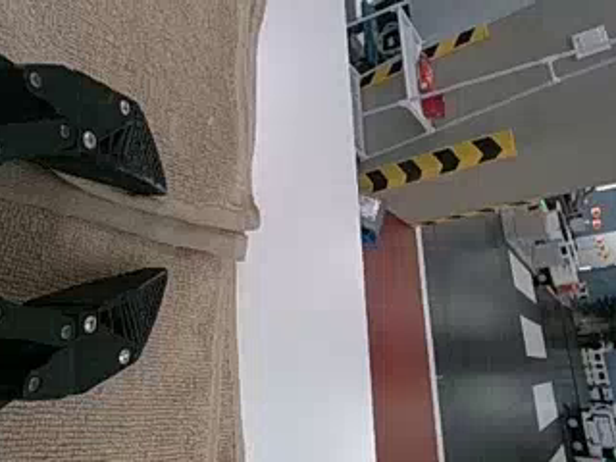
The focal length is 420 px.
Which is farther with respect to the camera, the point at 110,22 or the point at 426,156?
the point at 426,156

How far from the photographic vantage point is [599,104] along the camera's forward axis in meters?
1.668

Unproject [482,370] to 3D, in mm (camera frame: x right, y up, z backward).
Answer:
(1559, -1251, -3723)

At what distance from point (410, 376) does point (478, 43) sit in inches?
73.07

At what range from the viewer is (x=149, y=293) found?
0.562ft

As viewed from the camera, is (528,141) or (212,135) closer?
(212,135)

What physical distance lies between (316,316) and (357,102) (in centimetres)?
213.1

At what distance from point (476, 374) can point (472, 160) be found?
2315 millimetres

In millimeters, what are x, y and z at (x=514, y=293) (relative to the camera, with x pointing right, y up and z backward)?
(2897, -877, -5818)

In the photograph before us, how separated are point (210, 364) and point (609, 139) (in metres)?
2.169

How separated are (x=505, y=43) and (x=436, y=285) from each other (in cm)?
177.2

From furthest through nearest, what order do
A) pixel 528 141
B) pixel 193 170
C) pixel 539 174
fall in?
pixel 539 174 → pixel 528 141 → pixel 193 170

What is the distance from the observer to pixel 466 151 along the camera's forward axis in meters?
1.967

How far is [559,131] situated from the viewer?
5.770 feet

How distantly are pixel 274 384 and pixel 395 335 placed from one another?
2284 millimetres

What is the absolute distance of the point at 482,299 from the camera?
421.1cm

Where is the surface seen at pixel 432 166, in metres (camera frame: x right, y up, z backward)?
(0.618, 0.321, -2.076)

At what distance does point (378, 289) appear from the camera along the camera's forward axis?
235.0 centimetres

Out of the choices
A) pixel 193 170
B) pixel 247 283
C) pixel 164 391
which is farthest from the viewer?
pixel 247 283

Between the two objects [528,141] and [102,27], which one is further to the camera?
[528,141]

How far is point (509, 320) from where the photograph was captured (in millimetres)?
5119

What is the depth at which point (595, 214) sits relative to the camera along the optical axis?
10.627m

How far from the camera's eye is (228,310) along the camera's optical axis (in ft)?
0.751
